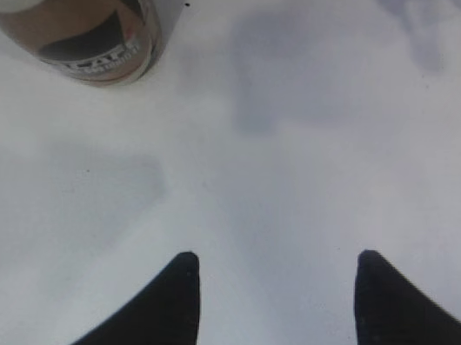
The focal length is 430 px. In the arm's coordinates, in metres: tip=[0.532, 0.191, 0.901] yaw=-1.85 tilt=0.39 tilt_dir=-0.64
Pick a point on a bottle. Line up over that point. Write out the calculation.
Bottle: pixel (91, 26)
Going straight down, the gripper lands at: (243, 223)
Gap right in the image ≈ -0.059 m
Gap up in the image ≈ 0.080 m
Image right, in the arm's axes = (cos(yaw), sin(yaw)) = (cos(-1.85), sin(-1.85)) = (-0.276, -0.961)
Image up, in the arm's axes = (-sin(yaw), cos(yaw)) = (0.961, -0.276)
Move = gap right * image right + gap up * image up = -0.059 * (-0.276, -0.961) + 0.080 * (0.961, -0.276) = (0.093, 0.035) m
New position = tip + move = (0.532, 0.191) + (0.093, 0.035) = (0.625, 0.226) m
Length of the move = sqrt(0.093^2 + 0.035^2) = 0.099 m
Lined up to begin with (within 0.02 m)? 0.099 >= 0.02, so no
